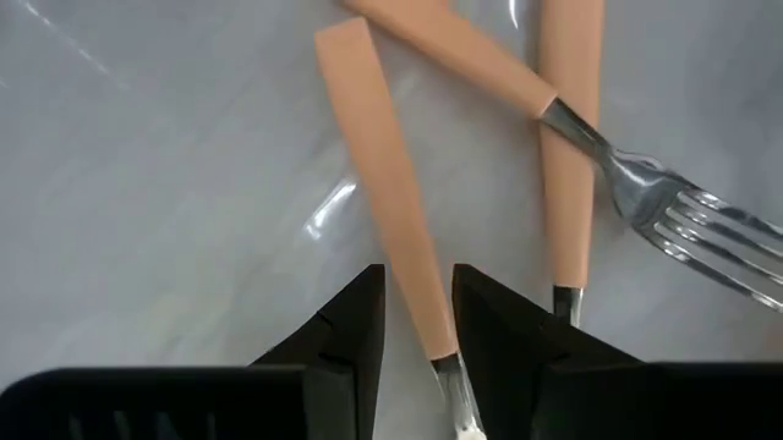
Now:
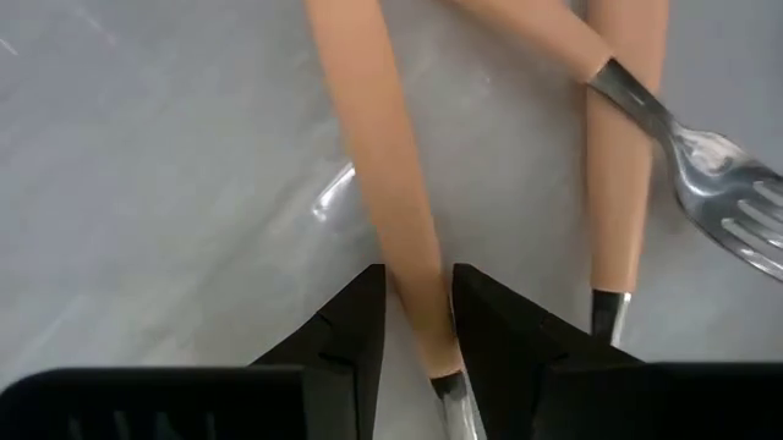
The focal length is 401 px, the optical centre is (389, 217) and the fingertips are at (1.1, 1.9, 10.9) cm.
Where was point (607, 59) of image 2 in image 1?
[553, 99]
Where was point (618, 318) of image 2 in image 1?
[574, 308]
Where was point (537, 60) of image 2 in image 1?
[498, 101]
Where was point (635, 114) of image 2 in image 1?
[578, 141]
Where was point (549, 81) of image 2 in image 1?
[510, 118]
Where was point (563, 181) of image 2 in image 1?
[525, 198]
